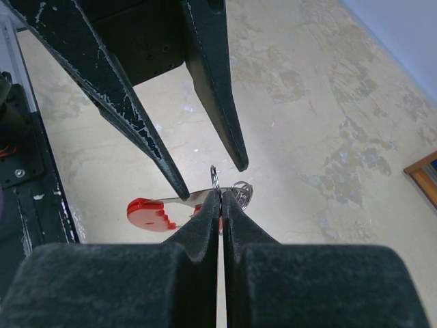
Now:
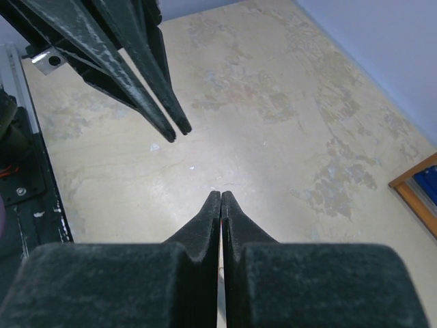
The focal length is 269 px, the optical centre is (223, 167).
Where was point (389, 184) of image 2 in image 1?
[405, 170]
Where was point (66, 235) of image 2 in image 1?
[67, 218]
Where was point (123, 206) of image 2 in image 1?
[125, 189]
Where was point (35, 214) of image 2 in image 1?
[34, 197]
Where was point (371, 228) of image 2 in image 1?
[383, 216]
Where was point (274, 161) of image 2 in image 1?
[283, 144]
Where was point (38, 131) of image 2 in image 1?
[36, 110]
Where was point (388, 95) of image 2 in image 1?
[408, 73]
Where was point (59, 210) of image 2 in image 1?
[59, 193]
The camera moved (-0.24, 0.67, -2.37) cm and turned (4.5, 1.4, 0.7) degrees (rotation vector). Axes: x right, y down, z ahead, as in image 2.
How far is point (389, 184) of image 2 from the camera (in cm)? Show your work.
In image 1: (405, 170)
Lens distortion: small
Without the rotation = (405, 170) rotated by (-4.5, -1.4, -0.7) degrees = (396, 189)
Disparity in x = 396 - 389 = 7 px, too small to triangulate
Estimated depth ≈ 50.4 cm
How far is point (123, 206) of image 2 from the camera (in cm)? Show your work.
In image 1: (125, 189)
Lens distortion: small
Without the rotation = (125, 189) rotated by (-4.5, -1.4, -0.7) degrees = (117, 212)
Disparity in x = 117 - 123 = -6 px, too small to triangulate
Estimated depth ≈ 45.8 cm
